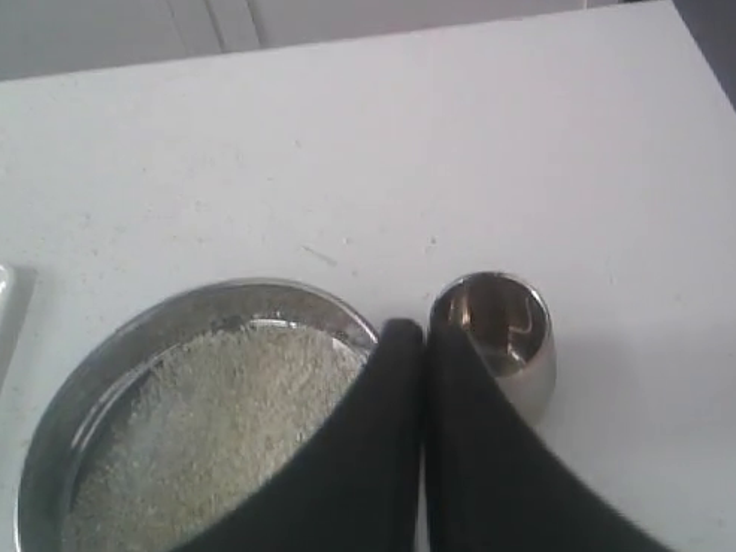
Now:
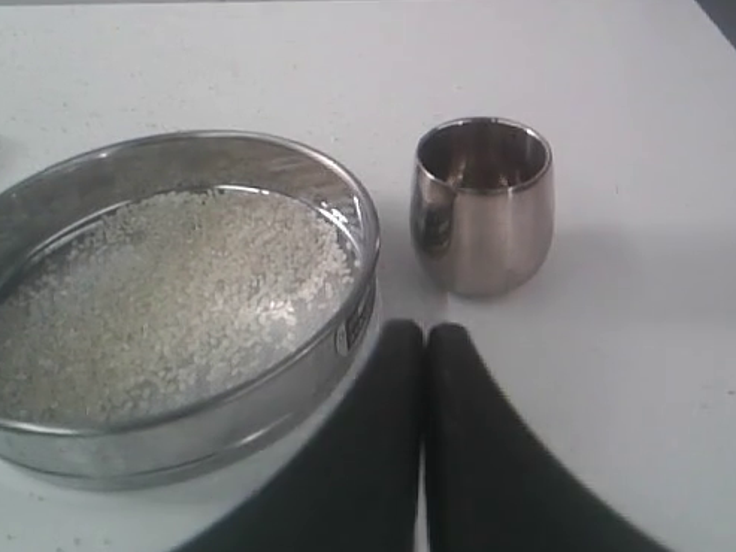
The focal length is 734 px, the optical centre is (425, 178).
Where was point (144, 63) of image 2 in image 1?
[150, 156]
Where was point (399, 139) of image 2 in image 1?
[405, 236]
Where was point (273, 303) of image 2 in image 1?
hidden
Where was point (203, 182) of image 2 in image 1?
[235, 318]
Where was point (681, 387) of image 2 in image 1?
[681, 522]
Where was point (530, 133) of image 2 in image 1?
[533, 295]
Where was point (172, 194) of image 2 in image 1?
[209, 335]
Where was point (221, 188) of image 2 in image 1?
[252, 323]
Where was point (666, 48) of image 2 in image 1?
[651, 90]
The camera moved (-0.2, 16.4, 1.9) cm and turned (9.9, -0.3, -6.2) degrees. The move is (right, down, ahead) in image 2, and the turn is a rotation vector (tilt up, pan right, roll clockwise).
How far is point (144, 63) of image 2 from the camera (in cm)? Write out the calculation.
In image 1: (150, 156)
Lens distortion: small
Without the rotation = (150, 156) rotated by (-9.9, 0.3, 6.2) degrees = (150, 254)
Parallax in y = 254 − 63 = 191 px
Pixels from centre = 254 − 178 = 76 px
Depth = (focal length × move down − pixels from centre × move ahead) / parallax = (734 × 16.4 − 76 × 1.9) / 191 = (12037.6 − 144.4) / 191 = 11893.2 / 191 = 62.3 cm
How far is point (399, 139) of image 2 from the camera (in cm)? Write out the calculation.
In image 1: (405, 236)
Lens distortion: small
Without the rotation = (405, 236) rotated by (-9.9, 0.3, 6.2) degrees = (395, 364)
Parallax in y = 364 − 139 = 225 px
Pixels from centre = 364 − 178 = 186 px
Depth = (focal length × move down − pixels from centre × move ahead) / parallax = (734 × 16.4 − 186 × 1.9) / 225 = (12037.6 − 353.4) / 225 = 11684.2 / 225 = 51.9 cm
